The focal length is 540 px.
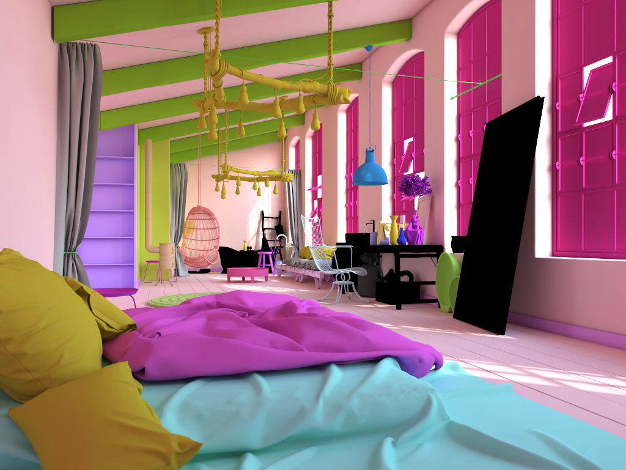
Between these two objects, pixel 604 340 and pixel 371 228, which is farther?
pixel 371 228

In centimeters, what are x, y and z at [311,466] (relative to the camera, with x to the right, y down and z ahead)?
(-1, 86, 207)

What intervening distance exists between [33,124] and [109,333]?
204cm

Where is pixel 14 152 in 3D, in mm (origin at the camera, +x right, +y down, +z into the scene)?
(-1964, -586, 3566)

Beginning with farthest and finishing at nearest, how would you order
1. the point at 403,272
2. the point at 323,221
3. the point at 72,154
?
the point at 323,221, the point at 403,272, the point at 72,154

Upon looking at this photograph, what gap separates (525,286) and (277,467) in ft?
13.7

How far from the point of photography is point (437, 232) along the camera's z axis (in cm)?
723

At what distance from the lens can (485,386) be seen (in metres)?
3.04

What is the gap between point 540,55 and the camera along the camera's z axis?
5.37 metres

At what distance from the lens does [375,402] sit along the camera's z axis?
2362 millimetres

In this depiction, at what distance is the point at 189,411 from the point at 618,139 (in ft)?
14.0

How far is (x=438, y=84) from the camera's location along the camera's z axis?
7193 mm

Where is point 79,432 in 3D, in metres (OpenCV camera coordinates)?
(-0.76, 0.62, 1.77)

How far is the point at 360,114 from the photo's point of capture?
9982 mm

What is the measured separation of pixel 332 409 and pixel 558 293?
11.5 ft

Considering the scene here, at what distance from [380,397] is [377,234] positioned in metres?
5.82

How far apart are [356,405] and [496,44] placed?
537cm

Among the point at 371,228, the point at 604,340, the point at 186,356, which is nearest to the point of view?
the point at 186,356

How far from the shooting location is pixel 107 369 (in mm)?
2106

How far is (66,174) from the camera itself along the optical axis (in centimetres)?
506

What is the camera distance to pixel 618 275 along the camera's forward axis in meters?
4.37

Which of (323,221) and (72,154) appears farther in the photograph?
(323,221)

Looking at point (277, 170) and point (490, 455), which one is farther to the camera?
point (277, 170)
